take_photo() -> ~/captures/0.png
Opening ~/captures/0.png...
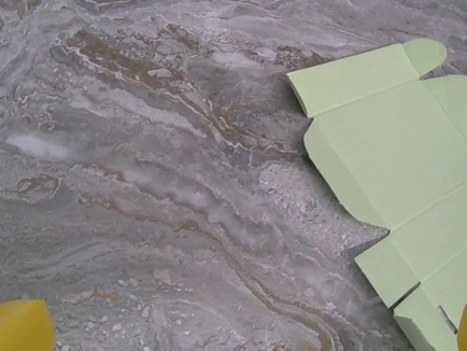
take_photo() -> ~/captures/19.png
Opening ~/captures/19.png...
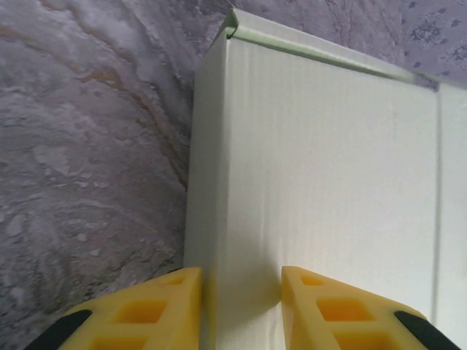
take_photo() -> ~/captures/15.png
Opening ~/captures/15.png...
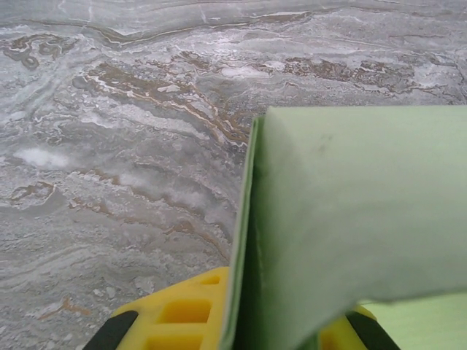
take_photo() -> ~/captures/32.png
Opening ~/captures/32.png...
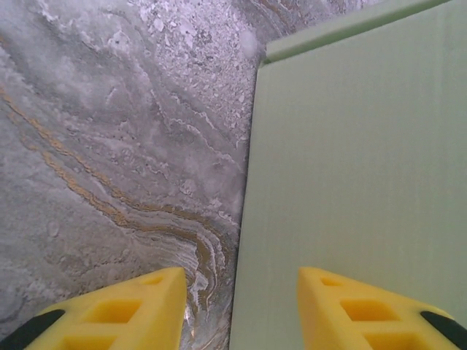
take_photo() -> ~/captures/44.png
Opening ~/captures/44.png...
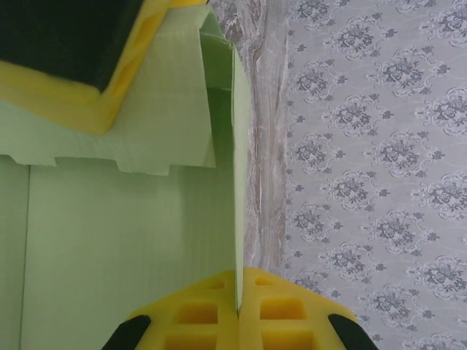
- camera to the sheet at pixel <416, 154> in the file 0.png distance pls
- Looks like 34.2 centimetres.
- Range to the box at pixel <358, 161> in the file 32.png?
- Roughly 9.6 centimetres from the viewpoint.
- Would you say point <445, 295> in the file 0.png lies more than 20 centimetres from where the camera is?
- Yep
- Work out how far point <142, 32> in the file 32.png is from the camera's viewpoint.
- I'd estimate 9.4 centimetres.
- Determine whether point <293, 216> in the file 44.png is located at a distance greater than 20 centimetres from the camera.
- Yep
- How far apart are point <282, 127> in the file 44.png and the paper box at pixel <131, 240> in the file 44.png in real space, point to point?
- The distance is about 34.8 centimetres.
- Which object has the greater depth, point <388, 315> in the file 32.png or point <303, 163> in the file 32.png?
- Point <303, 163> in the file 32.png, by depth.
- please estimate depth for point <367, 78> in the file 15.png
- It's about 24.7 centimetres away.
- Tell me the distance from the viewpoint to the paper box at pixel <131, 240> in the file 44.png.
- Approximately 13.8 centimetres.
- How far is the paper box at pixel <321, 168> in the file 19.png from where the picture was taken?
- 10.7 centimetres, roughly.
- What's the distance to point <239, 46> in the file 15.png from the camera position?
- 25.7 centimetres.
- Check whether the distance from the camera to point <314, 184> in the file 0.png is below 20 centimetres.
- Nope
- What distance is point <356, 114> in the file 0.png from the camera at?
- 34.2 centimetres, roughly.
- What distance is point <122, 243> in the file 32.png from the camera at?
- 9.0 centimetres, roughly.
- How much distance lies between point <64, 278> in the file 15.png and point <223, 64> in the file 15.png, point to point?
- Around 19.2 centimetres.
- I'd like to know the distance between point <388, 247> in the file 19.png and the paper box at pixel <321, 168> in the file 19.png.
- About 4.7 centimetres apart.
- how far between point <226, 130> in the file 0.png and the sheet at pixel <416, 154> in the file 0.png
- Best guess: 16.3 centimetres.
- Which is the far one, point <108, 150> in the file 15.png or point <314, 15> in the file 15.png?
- My answer is point <314, 15> in the file 15.png.
